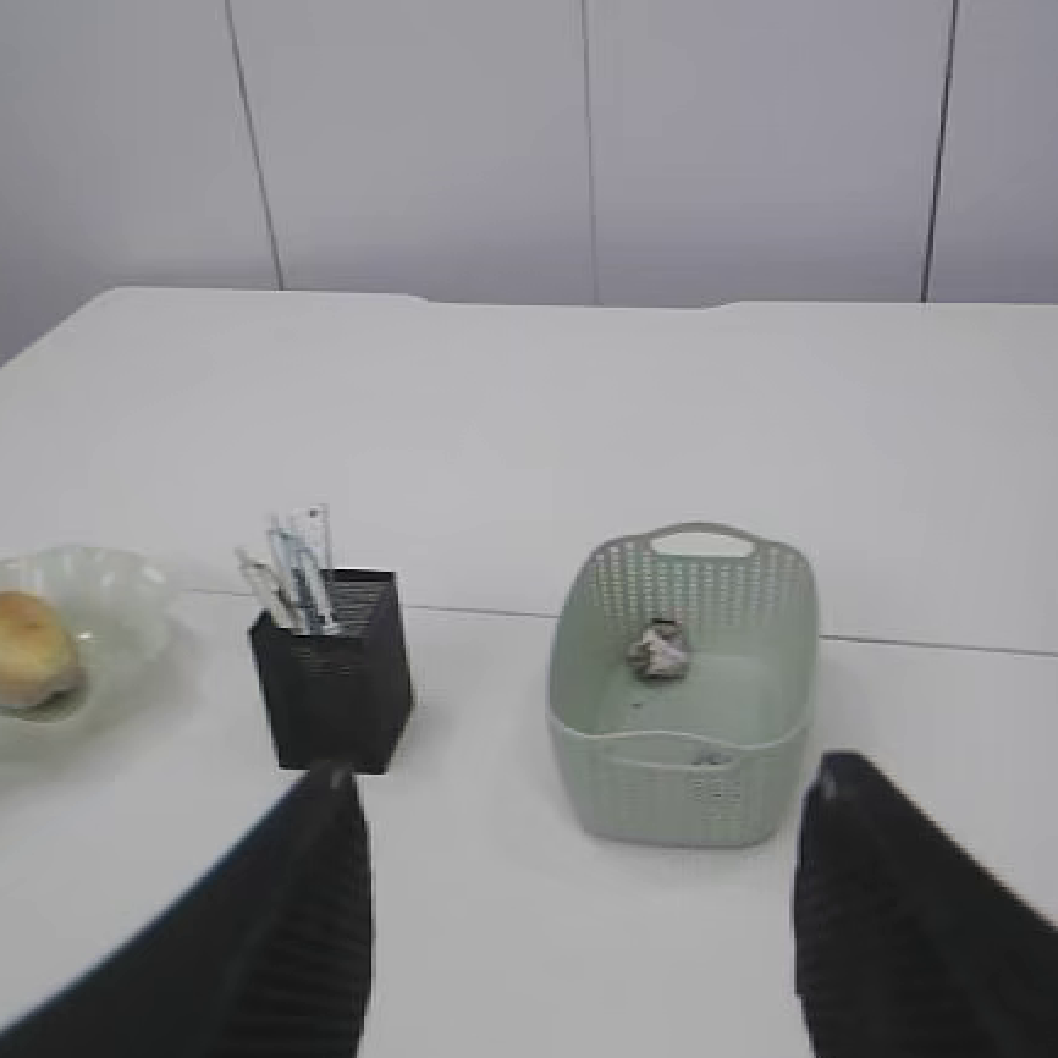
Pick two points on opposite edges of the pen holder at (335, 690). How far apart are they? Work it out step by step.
Real size ≈ 9.3 cm
Edges: (262, 686), (407, 664)
Size in the image = √((407 - 262)² + (686 - 664)²) = 147 px
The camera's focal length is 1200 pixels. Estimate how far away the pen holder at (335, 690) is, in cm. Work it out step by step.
Distance from the camera = focal length · real size / size in the image = 1200 · 9.3 / 147 = 75.9 cm
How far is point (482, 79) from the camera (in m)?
1.35
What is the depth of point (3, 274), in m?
1.62
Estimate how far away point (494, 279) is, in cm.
147.9
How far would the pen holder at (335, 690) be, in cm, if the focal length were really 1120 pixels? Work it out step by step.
Distance from the camera = focal length · real size / size in the image = 1120 · 9.3 / 147 = 70.9 cm
